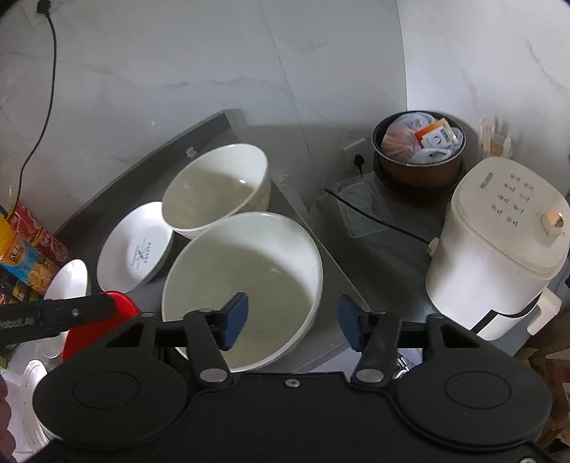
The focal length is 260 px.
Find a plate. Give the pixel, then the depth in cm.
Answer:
(135, 246), 41.5 cm

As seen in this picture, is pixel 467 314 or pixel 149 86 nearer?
pixel 467 314

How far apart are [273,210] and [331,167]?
492 mm

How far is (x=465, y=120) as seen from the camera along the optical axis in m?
0.574

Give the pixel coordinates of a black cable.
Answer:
(50, 107)

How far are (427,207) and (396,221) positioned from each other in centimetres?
9.2

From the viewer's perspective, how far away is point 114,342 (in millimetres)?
67

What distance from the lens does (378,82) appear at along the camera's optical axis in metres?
0.661

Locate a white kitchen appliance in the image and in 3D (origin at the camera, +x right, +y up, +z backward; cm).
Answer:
[499, 249], at (25.4, -1.8, -25.0)

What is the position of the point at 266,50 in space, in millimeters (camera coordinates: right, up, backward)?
(-51, 408, -488)

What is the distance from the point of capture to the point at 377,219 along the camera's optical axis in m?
0.584

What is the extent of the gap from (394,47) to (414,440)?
85.5 centimetres

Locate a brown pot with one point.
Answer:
[420,167]

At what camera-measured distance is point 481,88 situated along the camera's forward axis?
0.458 metres

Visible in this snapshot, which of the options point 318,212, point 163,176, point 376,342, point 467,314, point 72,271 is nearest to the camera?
point 376,342

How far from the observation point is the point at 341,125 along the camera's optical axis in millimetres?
715

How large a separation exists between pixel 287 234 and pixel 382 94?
0.671m

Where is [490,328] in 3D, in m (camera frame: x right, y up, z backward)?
(0.341, -0.159, -0.338)

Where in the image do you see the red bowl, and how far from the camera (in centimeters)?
(126,306), 25.0 centimeters

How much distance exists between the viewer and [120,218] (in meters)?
0.501

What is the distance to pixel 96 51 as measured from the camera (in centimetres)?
32.0

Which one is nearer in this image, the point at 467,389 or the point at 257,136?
the point at 467,389
